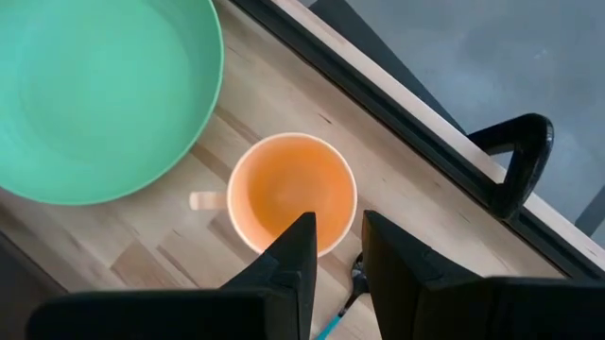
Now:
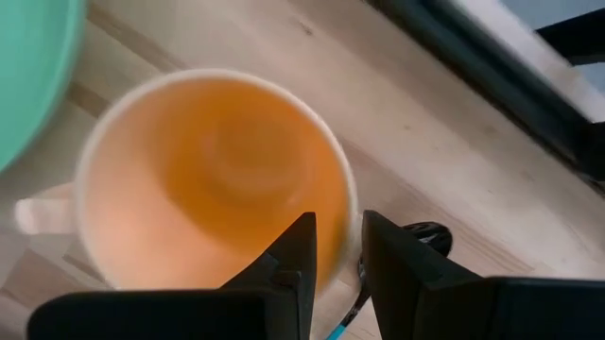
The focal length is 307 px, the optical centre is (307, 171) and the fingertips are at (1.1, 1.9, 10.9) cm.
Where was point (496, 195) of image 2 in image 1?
[443, 227]
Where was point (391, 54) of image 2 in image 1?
[375, 136]
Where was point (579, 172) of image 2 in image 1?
[491, 213]
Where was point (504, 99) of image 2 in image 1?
[441, 165]
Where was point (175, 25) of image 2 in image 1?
[257, 115]
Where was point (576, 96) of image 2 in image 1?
[487, 169]
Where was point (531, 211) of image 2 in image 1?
[468, 240]
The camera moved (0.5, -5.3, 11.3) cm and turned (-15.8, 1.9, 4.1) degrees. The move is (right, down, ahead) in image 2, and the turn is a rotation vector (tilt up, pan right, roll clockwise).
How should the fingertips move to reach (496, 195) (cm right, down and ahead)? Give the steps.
Match in image 1: (443, 227)
Lens distortion: small
Without the rotation = (443, 227) rotated by (15.8, -1.9, -4.1) degrees = (431, 132)
Shift in x = 431 - 496 = -65 px
Pixels from centre = 431 - 307 = 124 px
Depth = (focal length * move right - pixels from centre * move ahead) / shift = (307 * 0.5 - 124 * 11.3) / (-65) = (153.5 - 1401.2) / (-65) = -1247.7 / (-65) = 19.2 cm
Right of the camera ≈ 12.0 cm
Down from the camera ≈ 1.5 cm
Offset = (right, down, depth) - fingertips = (12.0, 1.5, 19.2) - (1.1, 1.9, 10.9) = (10.9, -0.4, 8.3) cm
Would closing now pinch that exact spot? no
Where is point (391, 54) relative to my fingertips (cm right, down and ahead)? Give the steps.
Match in image 1: (375, 136)
Lens distortion: small
Without the rotation = (375, 136) rotated by (15.8, -1.9, -4.1) degrees = (363, 41)
Shift in x = 363 - 391 = -28 px
Pixels from centre = 363 - 307 = 56 px
Depth = (focal length * move right - pixels from centre * move ahead) / shift = (307 * 0.5 - 56 * 11.3) / (-28) = (153.5 - 632.8) / (-28) = -479.3 / (-28) = 17.1 cm
Right of the camera = (x - centre x) * depth / focal length = (391 - 307) * 17.1 / 307 = 4.7 cm
Down from the camera = (y - centre y) * depth / focal length = (54 - 171) * 17.1 / 307 = -6.5 cm
Offset = (right, down, depth) - fingertips = (4.7, -6.5, 17.1) - (1.1, 1.9, 10.9) = (3.6, -8.4, 6.2) cm
Would closing now pinch that exact spot? no
